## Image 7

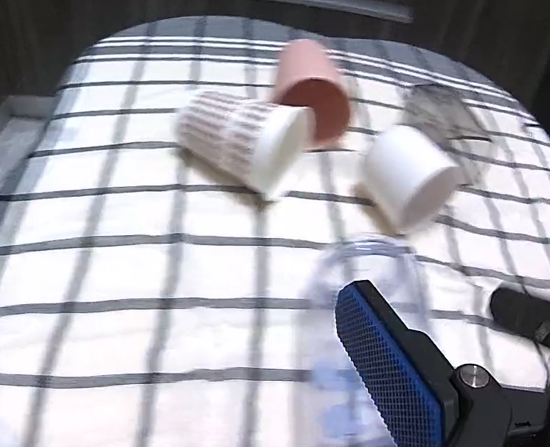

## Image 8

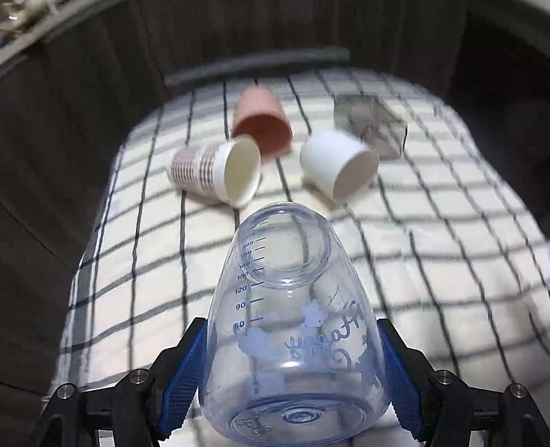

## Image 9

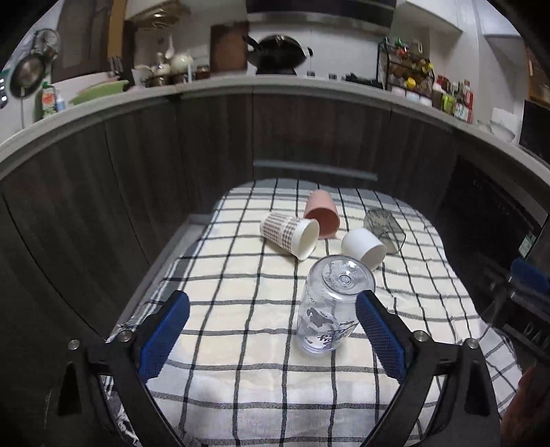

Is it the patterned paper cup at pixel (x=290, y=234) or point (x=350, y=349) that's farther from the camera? the patterned paper cup at pixel (x=290, y=234)
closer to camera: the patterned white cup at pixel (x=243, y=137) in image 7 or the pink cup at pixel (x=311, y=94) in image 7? the patterned white cup
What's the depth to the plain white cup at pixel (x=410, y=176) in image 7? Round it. 30 cm
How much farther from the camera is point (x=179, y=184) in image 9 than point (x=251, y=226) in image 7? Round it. 69 cm
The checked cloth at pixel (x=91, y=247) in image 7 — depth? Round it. 28 cm
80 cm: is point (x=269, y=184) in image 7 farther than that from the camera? no
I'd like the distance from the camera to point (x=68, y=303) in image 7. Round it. 25 cm
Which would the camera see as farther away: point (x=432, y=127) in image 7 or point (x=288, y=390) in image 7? point (x=432, y=127) in image 7
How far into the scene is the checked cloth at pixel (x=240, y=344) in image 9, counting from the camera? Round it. 24 cm
